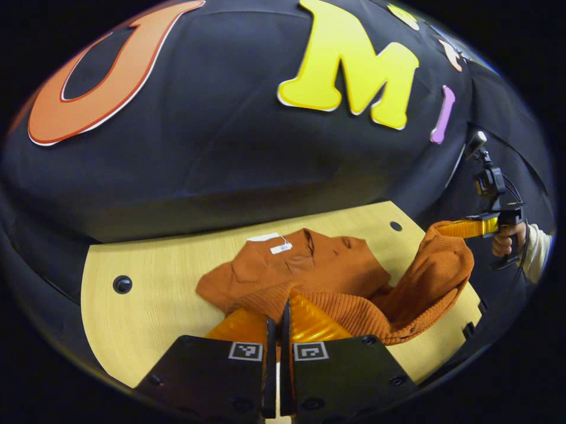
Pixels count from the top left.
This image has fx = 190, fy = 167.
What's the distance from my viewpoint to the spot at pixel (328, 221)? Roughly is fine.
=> The depth is 57 cm.
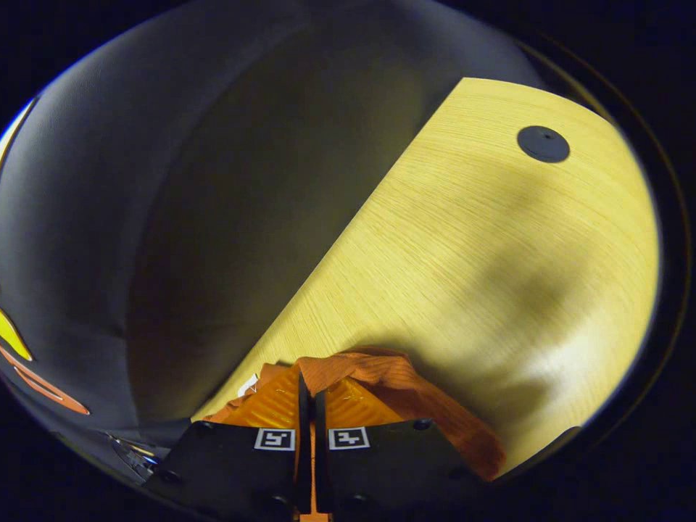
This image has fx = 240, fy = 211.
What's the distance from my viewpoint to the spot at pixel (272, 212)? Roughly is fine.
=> The depth is 19 cm.
